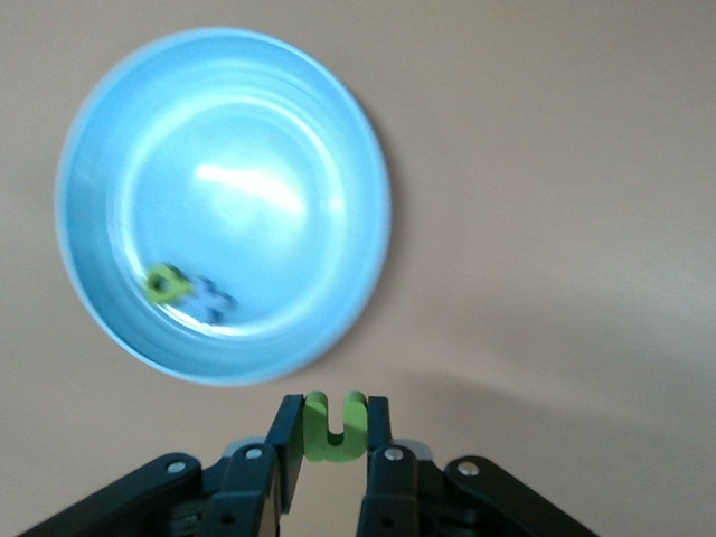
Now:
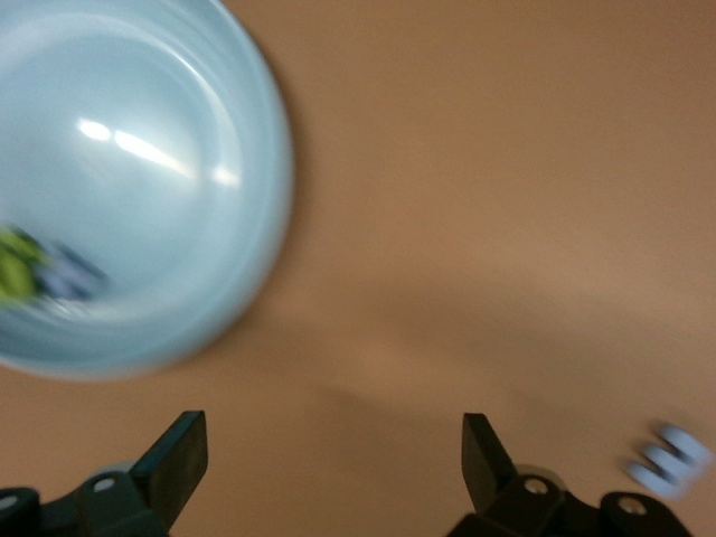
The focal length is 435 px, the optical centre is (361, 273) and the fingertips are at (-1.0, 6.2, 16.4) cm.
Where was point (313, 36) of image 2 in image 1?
[405, 88]
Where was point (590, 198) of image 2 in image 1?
[682, 224]
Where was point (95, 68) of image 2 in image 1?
[225, 130]
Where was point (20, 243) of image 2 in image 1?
[172, 274]
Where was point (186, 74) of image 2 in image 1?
[297, 129]
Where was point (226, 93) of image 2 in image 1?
[332, 143]
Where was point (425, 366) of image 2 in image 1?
[518, 377]
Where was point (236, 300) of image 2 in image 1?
[347, 324]
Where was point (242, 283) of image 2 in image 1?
[351, 309]
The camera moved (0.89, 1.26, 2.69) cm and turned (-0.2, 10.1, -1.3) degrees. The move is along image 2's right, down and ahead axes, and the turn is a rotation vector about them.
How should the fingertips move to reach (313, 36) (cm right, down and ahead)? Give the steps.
In image 1: (405, 88)
Lens distortion: small
Without the rotation = (405, 88) rotated by (0.2, -10.1, 1.3) degrees = (332, 87)
Disparity in y = 87 - 36 = 51 px
Pixels from centre = 87 - 273 = -186 px
Depth = (focal length * move down - pixels from centre * move ahead) / disparity = (435 * 1.26 - (-186) * 2.69) / 51 = (548.1 - (-500.34)) / 51 = 1048.44 / 51 = 20.6 cm
Right of the camera = (x - centre x) * depth / focal length = (313 - 361) * 20.6 / 435 = -2.3 cm
Down from the camera = (y - centre y) * depth / focal length = (36 - 273) * 20.6 / 435 = -11.2 cm
From the fingertips = (right, down, depth) - fingertips = (-2.3, -11.2, 20.6) - (-1.0, 6.2, 16.4) = (-1.3, -17.4, 4.2) cm
Is that point where the fingertips would close? no
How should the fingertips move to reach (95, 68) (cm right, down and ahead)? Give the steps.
In image 1: (225, 130)
Lens distortion: small
Without the rotation = (225, 130) rotated by (0.2, -10.1, 1.3) degrees = (138, 113)
Disparity in y = 113 - 68 = 45 px
Pixels from centre = 113 - 273 = -160 px
Depth = (focal length * move down - pixels from centre * move ahead) / disparity = (435 * 1.26 - (-160) * 2.69) / 45 = (548.1 - (-430.4)) / 45 = 978.5 / 45 = 21.7 cm
Right of the camera = (x - centre x) * depth / focal length = (95 - 361) * 21.7 / 435 = -13.3 cm
Down from the camera = (y - centre y) * depth / focal length = (68 - 273) * 21.7 / 435 = -10.2 cm
From the fingertips = (right, down, depth) - fingertips = (-13.3, -10.2, 21.7) - (-1.0, 6.2, 16.4) = (-12.3, -16.4, 5.3) cm
Is that point where the fingertips would close? no
